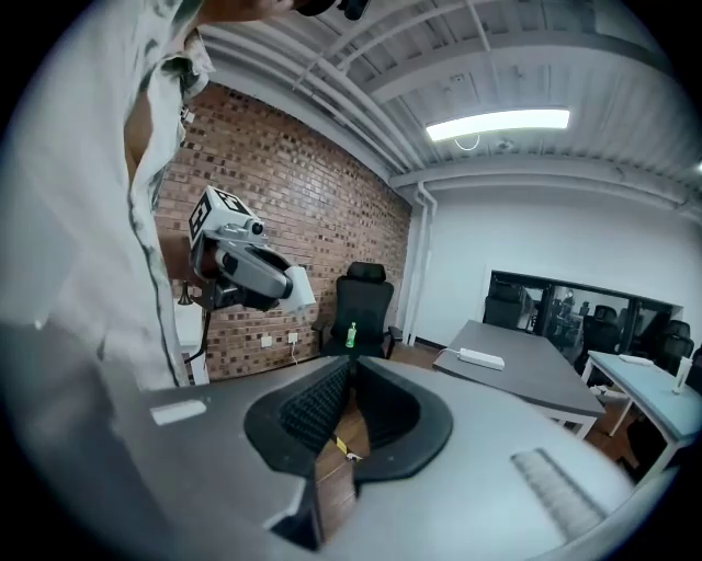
> How much distance separates the camera from the spot at pixel (440, 199)? Reply in plain English.
Measured from the camera, the spot at pixel (440, 199) is 229 centimetres away.
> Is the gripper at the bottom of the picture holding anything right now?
No, its black jaws are open with nothing held between them.
> Is the spot at (298, 288) nearer to the point the photo was taken from than the spot at pixel (371, 191)? True or false?
True.
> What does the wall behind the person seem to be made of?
It looks like it is made of reddish-brown brick.
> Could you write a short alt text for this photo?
Fisheye view past an open black gripper into an office with desks, dark chairs and a person in a light shirt holding a device.
